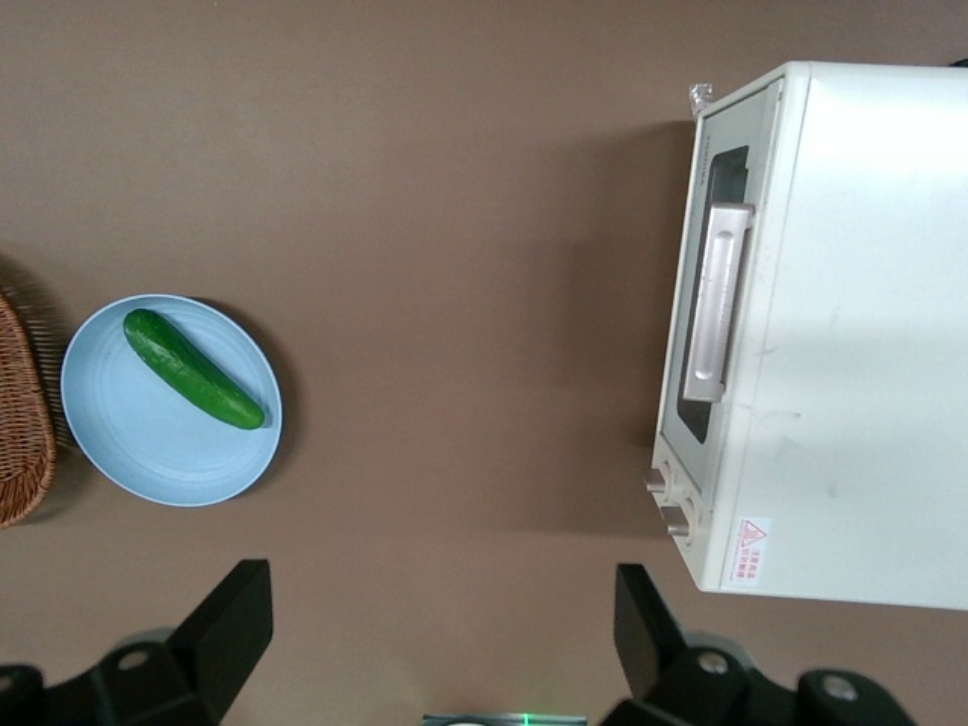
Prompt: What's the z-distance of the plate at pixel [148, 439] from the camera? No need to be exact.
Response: The plate at pixel [148, 439] sits about 62 centimetres away.

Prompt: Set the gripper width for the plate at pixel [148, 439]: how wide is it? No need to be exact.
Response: The plate at pixel [148, 439]: about 22 centimetres.

